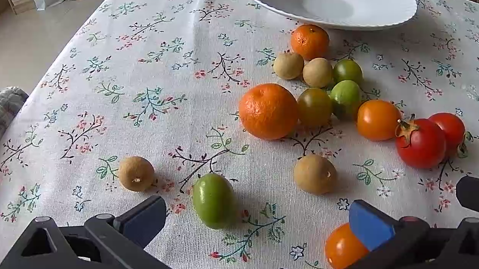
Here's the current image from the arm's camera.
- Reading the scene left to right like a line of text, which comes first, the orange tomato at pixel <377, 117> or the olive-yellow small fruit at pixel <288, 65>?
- The olive-yellow small fruit
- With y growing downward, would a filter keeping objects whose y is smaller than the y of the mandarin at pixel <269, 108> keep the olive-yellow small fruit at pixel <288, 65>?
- Yes
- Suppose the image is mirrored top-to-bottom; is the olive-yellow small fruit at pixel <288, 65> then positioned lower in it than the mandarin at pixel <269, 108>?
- Yes
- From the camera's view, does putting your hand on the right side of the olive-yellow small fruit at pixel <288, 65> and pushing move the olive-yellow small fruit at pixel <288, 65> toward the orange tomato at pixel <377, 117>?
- No
